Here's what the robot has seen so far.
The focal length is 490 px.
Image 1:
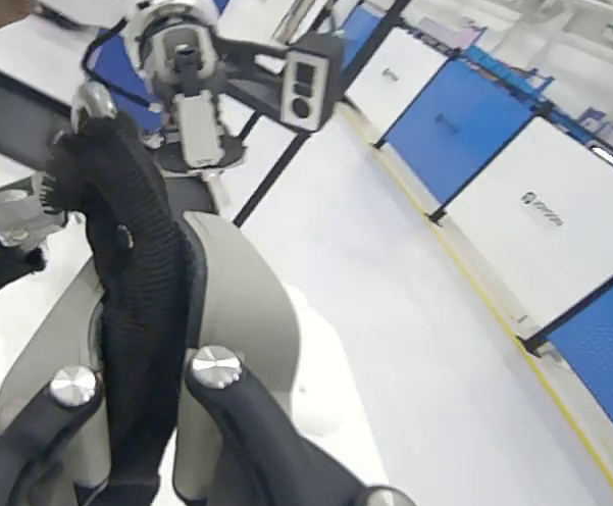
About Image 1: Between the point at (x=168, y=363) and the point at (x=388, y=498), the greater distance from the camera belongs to the point at (x=168, y=363).
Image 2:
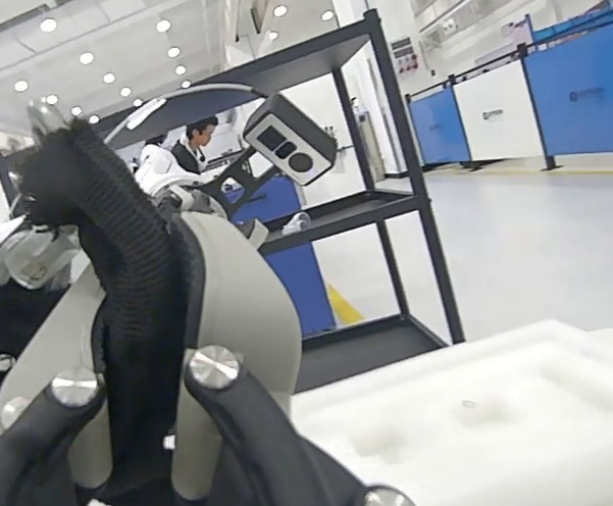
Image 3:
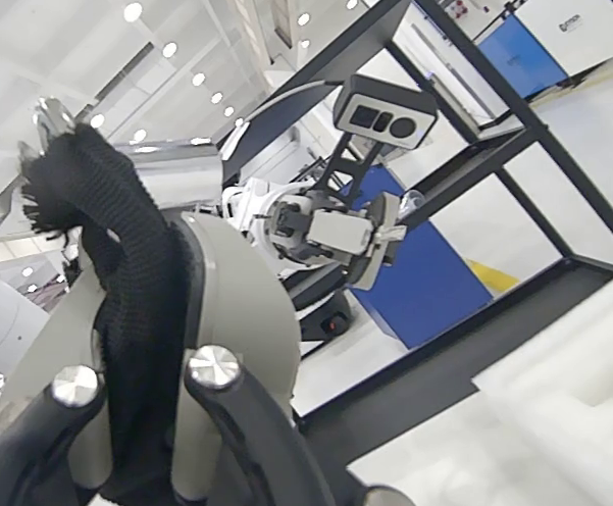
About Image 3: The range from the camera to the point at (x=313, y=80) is 3.1 ft.
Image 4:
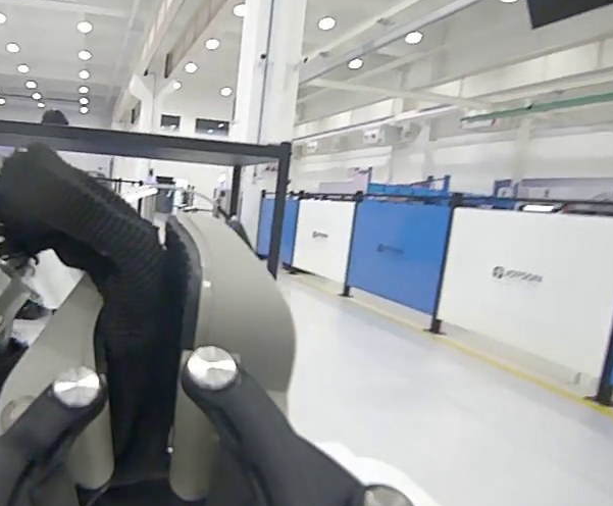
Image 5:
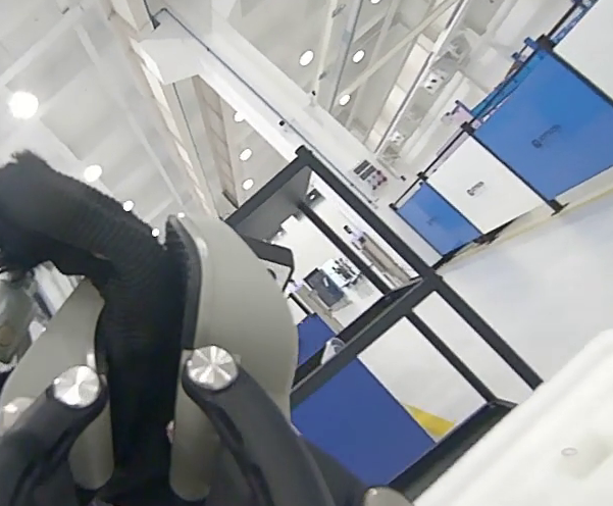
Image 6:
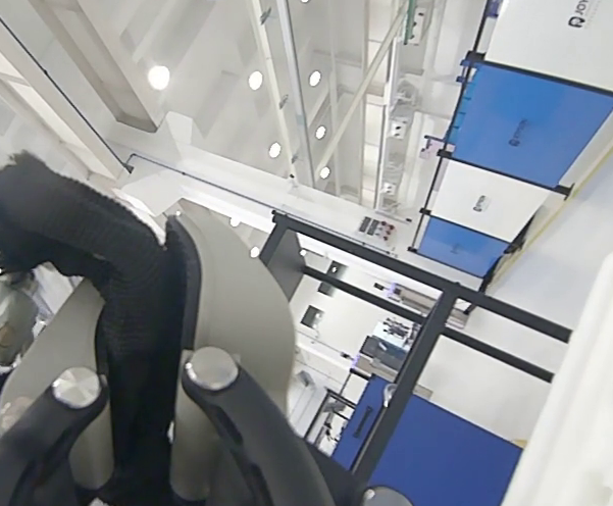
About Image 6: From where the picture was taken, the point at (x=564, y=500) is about 1.2 ft away.
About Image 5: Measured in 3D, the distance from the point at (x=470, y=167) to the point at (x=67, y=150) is 13.8 ft.
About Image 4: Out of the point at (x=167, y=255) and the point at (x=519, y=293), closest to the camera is the point at (x=167, y=255).
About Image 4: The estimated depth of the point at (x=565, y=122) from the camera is 18.4 ft.
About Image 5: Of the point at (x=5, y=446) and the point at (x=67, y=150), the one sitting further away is the point at (x=67, y=150).
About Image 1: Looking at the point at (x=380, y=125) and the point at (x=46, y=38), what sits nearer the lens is the point at (x=46, y=38).
